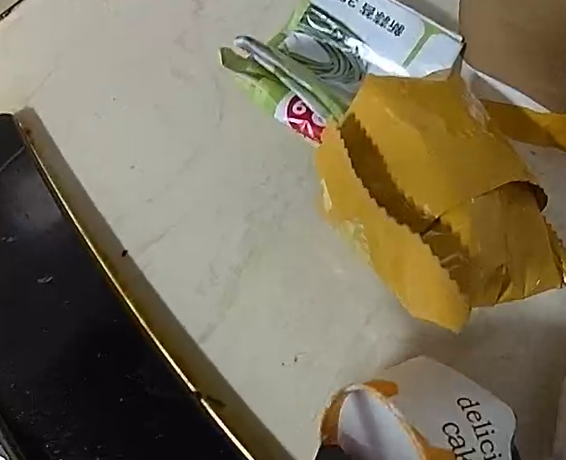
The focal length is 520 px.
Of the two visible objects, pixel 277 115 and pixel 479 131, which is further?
pixel 277 115

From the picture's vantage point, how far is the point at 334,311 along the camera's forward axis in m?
0.140

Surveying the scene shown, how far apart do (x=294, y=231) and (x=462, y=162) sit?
0.059 meters

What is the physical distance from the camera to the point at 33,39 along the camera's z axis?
195 mm

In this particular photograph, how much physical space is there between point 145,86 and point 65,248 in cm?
6.4

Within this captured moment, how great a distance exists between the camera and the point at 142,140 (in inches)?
6.59

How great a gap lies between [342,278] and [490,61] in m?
0.082

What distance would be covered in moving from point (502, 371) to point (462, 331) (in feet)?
0.053

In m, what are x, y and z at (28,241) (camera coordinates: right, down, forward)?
(-0.082, 0.000, 0.151)

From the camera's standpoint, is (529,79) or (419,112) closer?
(419,112)

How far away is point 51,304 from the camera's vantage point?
5.60 inches

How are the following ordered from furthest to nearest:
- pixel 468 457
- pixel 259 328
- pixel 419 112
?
pixel 259 328, pixel 419 112, pixel 468 457

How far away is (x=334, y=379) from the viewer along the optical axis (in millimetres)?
133

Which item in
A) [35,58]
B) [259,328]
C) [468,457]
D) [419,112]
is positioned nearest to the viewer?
[468,457]

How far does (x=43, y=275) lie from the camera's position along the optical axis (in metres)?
0.146

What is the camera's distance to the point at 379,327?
0.450ft

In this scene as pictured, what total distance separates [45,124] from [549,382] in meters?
0.191

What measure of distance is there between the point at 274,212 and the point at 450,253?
2.64 inches

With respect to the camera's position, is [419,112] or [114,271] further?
[114,271]

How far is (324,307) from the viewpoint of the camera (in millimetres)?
141

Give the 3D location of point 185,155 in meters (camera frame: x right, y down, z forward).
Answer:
(-0.032, -0.024, 0.163)

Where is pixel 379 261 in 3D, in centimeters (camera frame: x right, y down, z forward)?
(2.0, 0.6, 10.6)

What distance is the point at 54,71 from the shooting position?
0.609 ft
